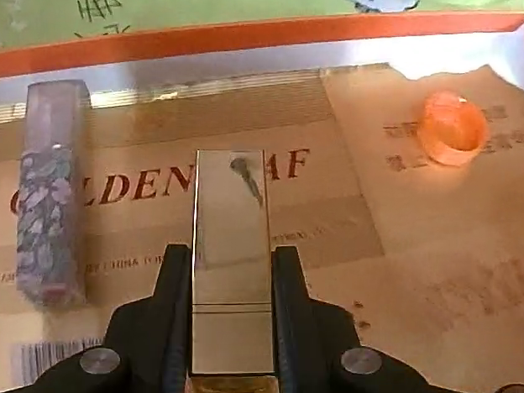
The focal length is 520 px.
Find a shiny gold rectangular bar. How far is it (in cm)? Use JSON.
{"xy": [233, 224], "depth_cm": 11.6}
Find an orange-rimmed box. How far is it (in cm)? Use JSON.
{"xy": [212, 44], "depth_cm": 19.8}
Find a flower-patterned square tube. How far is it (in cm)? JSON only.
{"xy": [52, 199], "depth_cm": 16.1}
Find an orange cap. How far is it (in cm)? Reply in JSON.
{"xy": [453, 129], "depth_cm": 20.3}
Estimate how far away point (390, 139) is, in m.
0.208
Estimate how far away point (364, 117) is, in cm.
21.4
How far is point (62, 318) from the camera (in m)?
0.157
